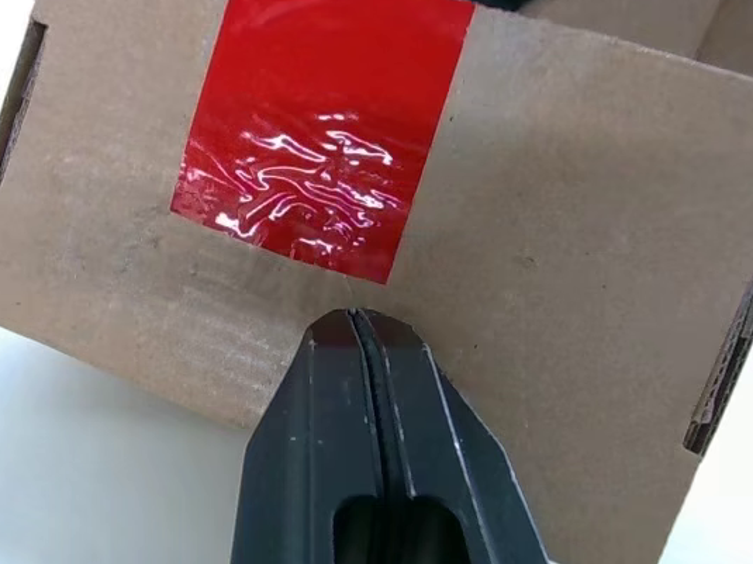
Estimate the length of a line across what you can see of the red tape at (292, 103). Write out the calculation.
True size: about 4.3 cm
Edge pixels: (205, 76), (430, 146)
Size in pixels = sqrt((430 - 205)^2 + (146 - 76)^2) = 236 px
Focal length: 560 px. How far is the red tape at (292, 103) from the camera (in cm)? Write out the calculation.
Depth = focal length * true size / size in pixels = 560 * 4.3 / 236 = 10.2 cm
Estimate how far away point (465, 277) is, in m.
0.096
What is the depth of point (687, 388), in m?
0.091
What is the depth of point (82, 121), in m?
0.103
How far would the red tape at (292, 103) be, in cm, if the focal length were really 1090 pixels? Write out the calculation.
Depth = focal length * true size / size in pixels = 1090 * 4.3 / 236 = 19.9 cm
